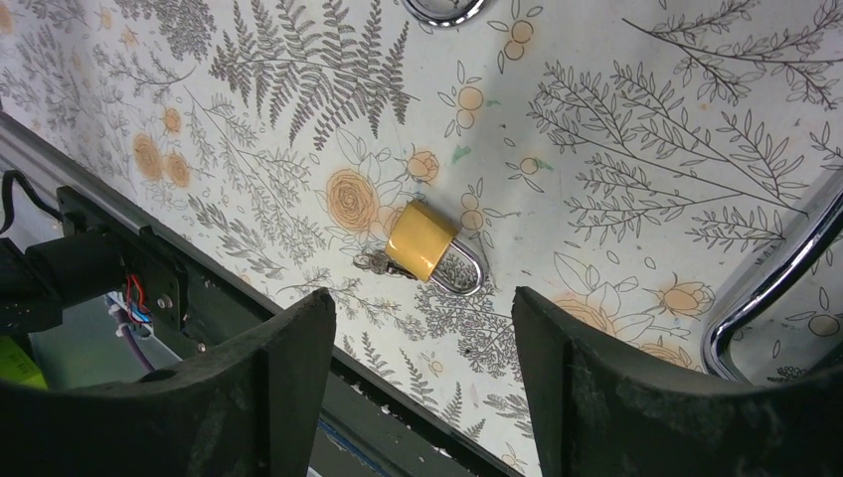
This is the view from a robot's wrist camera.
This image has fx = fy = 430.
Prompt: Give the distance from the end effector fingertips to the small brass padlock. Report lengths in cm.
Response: 8 centimeters

